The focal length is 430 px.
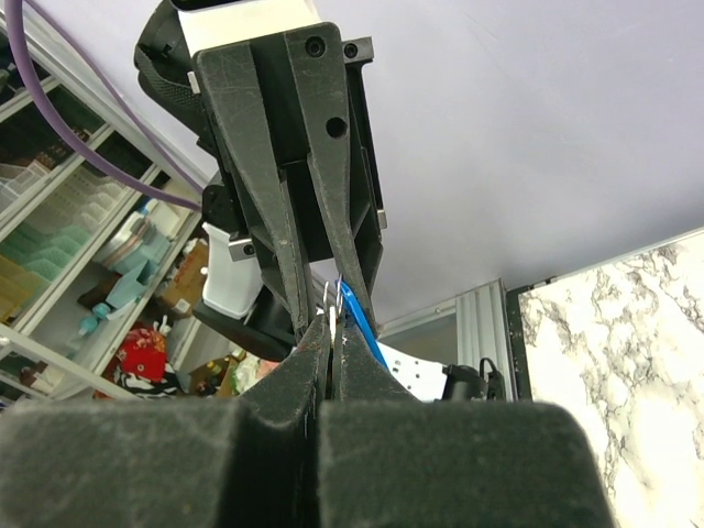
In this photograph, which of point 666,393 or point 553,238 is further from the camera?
point 553,238

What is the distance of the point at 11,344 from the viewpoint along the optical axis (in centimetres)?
162.2

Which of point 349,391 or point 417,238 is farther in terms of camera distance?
point 417,238

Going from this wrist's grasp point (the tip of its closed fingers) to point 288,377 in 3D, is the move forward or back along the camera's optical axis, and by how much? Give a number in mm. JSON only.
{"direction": "back", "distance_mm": 58}

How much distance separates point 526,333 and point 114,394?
1.781m

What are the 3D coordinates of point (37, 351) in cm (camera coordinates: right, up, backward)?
(-124.1, -33.3, -167.1)

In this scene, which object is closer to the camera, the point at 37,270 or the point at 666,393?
the point at 666,393

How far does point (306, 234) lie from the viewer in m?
0.208

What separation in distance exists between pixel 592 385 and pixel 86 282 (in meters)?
2.325

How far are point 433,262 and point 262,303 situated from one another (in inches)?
15.43

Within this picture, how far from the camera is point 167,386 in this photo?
197.8 cm

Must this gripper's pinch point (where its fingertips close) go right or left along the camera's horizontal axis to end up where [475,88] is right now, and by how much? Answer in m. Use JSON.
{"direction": "right", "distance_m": 0.165}

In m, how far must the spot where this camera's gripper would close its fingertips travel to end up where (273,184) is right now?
0.057

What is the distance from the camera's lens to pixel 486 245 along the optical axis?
760 millimetres

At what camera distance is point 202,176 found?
72.5cm

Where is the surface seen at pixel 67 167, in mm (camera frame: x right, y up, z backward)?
(-1379, 473, -2050)

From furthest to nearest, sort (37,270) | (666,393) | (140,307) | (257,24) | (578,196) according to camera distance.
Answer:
(140,307) > (37,270) > (578,196) > (666,393) > (257,24)

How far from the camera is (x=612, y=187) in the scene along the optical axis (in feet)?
2.090

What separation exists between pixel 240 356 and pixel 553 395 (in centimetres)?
188.5

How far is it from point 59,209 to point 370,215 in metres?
2.344

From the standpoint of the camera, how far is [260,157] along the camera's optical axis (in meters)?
0.164

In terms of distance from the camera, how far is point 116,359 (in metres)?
1.928

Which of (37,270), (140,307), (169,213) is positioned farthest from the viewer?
(169,213)

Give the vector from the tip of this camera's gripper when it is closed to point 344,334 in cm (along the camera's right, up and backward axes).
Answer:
(0.3, 0.0, 2.8)

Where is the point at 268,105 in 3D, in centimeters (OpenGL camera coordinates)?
(-3.5, 6.5, -17.4)

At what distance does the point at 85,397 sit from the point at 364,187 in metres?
2.234

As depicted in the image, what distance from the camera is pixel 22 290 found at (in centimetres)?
172.8
